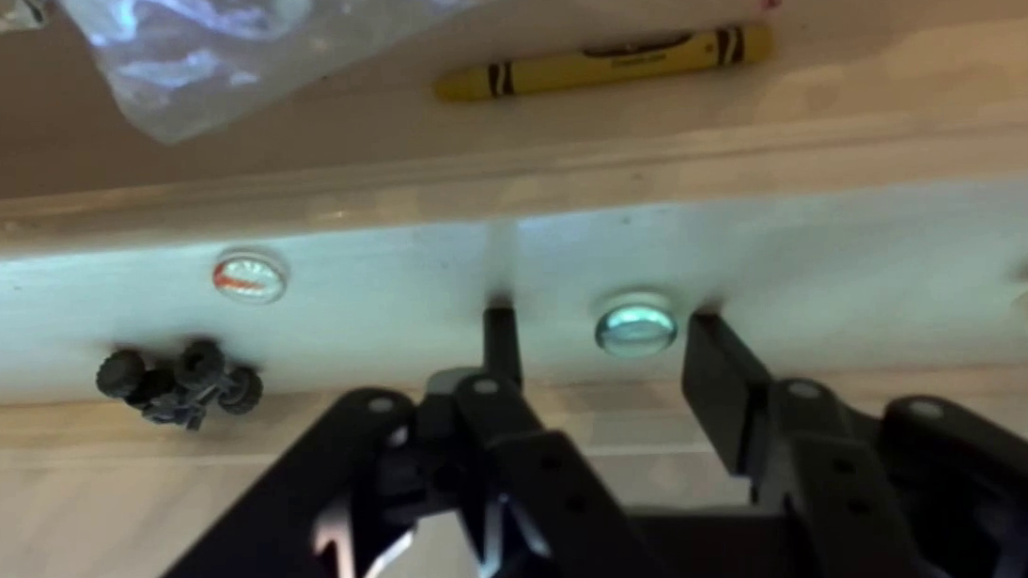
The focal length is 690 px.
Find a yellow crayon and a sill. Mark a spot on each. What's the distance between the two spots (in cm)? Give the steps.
Yellow crayon: at (603, 64), depth ≈ 18.3 cm
Sill: at (392, 312), depth ≈ 16.8 cm
Difference across the image ≈ 8.5 cm
Depth difference = 18.3 - 16.8 = 1.5 cm
Total distance = sqrt(difference across the image^2 + depth difference^2) = sqrt(8.5^2 + 1.5^2) = 8.6 cm
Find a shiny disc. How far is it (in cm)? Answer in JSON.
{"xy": [636, 327], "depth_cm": 16.1}
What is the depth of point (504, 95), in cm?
19.2
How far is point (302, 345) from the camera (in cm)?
18.5
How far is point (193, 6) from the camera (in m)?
0.091
